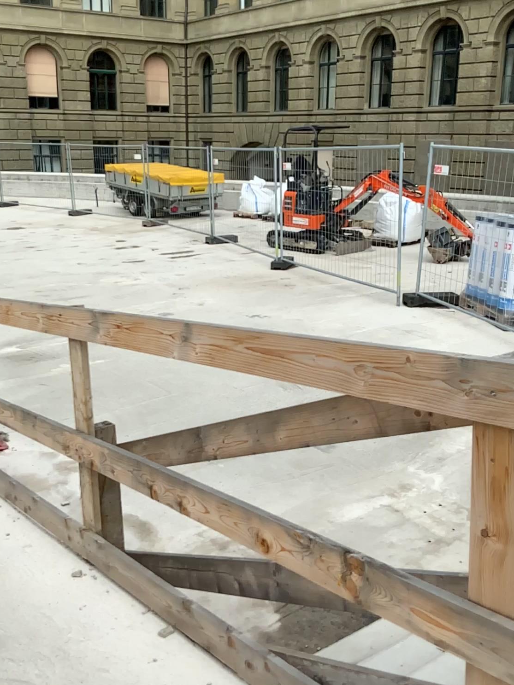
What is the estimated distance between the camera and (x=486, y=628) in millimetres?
1444

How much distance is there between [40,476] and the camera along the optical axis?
476 centimetres

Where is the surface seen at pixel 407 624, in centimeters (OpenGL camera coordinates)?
(33, -63, -163)

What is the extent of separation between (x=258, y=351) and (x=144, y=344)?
1.91 ft

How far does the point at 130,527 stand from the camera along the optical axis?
13.8 feet

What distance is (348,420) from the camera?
1.91 metres

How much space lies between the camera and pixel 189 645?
2.42 meters

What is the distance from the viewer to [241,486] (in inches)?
188

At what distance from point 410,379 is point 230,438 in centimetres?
96

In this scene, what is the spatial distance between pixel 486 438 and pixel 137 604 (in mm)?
1728

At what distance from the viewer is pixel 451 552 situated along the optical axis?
4.04 metres

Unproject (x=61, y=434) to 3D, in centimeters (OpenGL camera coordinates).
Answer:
(-80, -38, -300)

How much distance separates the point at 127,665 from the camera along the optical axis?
2326 mm

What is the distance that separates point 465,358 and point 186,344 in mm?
948

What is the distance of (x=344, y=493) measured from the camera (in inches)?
181

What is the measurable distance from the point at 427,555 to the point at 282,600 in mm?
913

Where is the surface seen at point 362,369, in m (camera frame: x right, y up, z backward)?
(0.23, -0.06, -1.61)
